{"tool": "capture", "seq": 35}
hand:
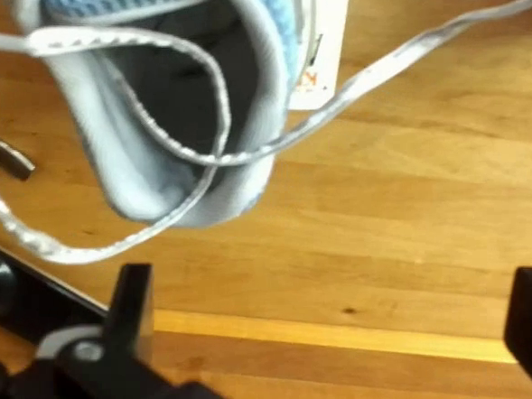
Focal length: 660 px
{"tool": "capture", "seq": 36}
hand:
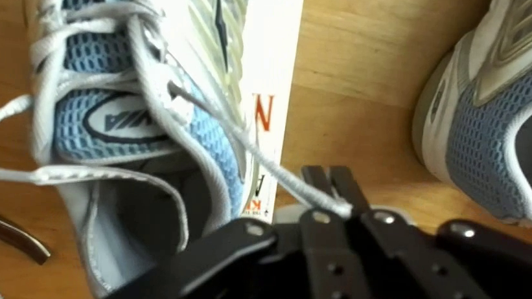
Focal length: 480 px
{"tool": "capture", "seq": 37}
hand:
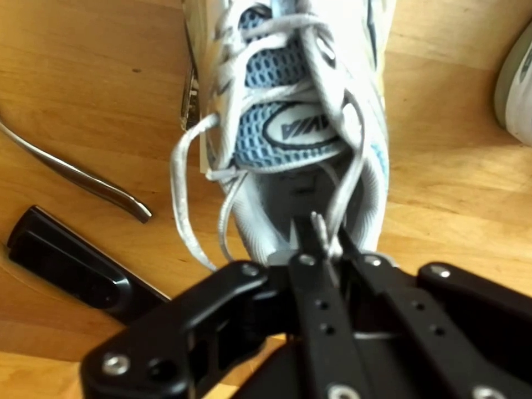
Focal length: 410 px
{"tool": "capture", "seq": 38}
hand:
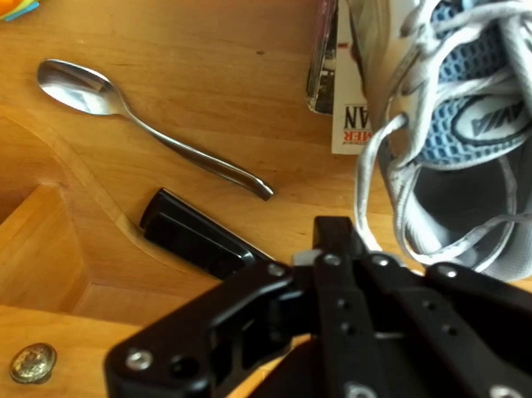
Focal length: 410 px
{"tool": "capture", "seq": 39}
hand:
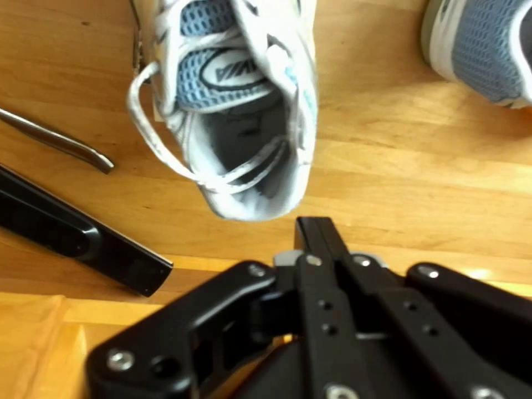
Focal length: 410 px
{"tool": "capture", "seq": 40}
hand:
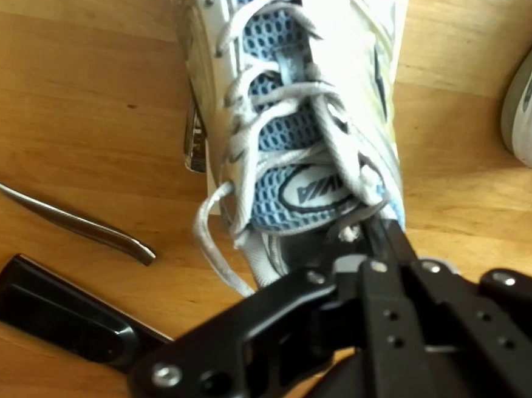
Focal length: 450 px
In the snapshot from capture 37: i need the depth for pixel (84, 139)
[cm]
31.5 centimetres
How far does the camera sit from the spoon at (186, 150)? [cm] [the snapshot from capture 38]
34.2 centimetres
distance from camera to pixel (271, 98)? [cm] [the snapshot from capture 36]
26.4 centimetres
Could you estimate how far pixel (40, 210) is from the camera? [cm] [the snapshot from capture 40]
33.5 centimetres
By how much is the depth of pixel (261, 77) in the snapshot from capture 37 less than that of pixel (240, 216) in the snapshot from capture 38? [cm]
23.7 centimetres
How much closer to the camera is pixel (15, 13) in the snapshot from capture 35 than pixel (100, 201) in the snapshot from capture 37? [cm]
18.4 centimetres
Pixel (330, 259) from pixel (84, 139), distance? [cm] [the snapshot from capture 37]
24.6 centimetres
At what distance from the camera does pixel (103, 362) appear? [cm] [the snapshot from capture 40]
37.7 centimetres
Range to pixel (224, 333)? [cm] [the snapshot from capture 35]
44.7 centimetres
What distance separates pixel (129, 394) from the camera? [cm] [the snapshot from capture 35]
9.8 centimetres
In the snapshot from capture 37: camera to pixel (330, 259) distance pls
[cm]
14.9 centimetres
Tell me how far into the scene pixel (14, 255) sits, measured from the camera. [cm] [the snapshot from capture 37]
33.9 centimetres
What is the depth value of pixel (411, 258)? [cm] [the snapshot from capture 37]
37.2 centimetres
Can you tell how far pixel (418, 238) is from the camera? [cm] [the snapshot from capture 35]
41.8 centimetres
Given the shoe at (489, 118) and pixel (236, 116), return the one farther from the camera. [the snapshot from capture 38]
Pixel (236, 116)
